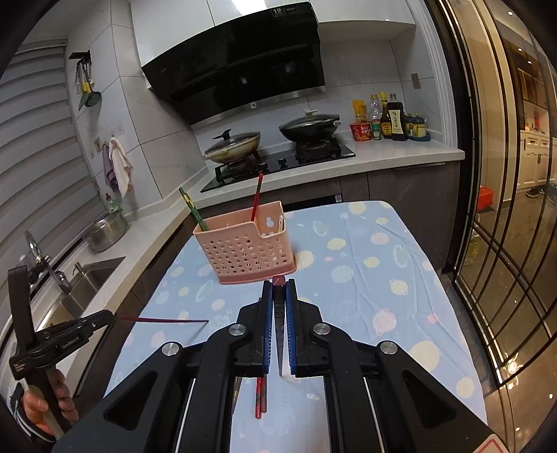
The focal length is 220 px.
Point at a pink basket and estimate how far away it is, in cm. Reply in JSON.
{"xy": [244, 250], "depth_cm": 43.1}
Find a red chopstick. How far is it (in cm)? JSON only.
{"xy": [256, 199], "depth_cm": 43.8}
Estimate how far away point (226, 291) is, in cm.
46.7
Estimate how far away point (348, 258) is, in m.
0.453
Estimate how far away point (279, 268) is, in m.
0.462
